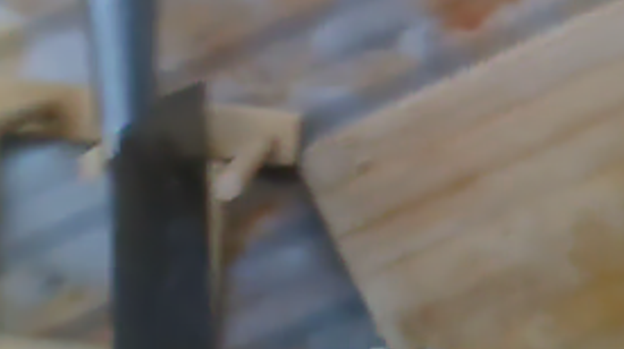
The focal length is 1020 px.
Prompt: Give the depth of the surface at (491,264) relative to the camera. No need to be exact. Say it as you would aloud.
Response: Four hundred twenty millimetres

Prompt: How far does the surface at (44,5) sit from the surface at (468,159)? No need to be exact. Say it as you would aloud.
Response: One hundred eighty-five millimetres

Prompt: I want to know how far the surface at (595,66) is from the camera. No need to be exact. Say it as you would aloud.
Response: Four hundred two millimetres

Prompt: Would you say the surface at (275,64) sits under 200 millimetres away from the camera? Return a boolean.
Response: False

